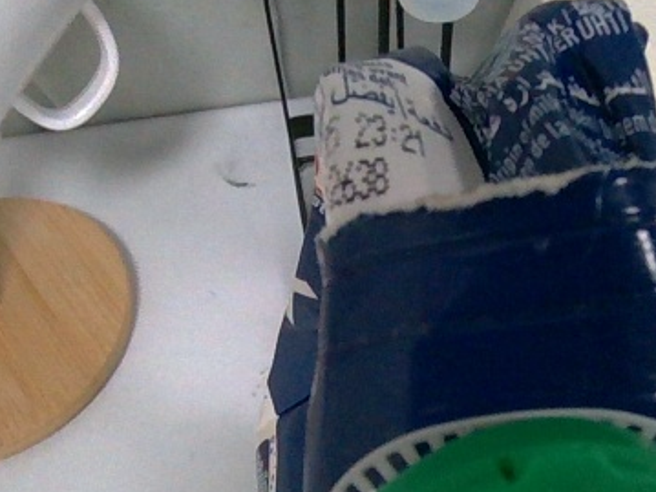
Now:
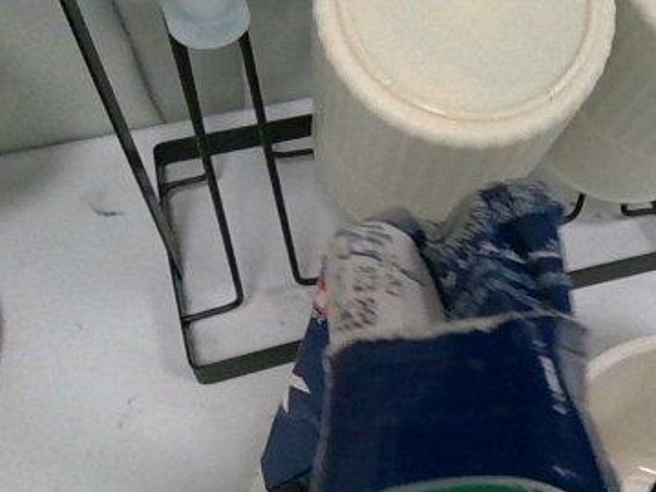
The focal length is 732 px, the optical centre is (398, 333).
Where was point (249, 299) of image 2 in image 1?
hidden
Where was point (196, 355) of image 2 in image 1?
hidden
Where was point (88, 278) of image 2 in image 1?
[221, 247]
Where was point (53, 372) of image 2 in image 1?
[189, 337]
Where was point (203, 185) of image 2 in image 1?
hidden
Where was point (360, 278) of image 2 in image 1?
moved
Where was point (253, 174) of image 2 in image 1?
hidden
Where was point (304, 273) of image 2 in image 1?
hidden
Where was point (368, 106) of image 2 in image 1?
hidden
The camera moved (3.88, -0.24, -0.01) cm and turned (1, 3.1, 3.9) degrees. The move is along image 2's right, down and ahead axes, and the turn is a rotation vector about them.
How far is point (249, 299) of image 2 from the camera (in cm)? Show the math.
Same point in image 1: hidden, so can't triangulate
Depth by eye ~ 31.6 cm
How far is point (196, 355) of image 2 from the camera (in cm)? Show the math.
Same point in image 1: hidden, so can't triangulate
Depth by eye ~ 30.1 cm
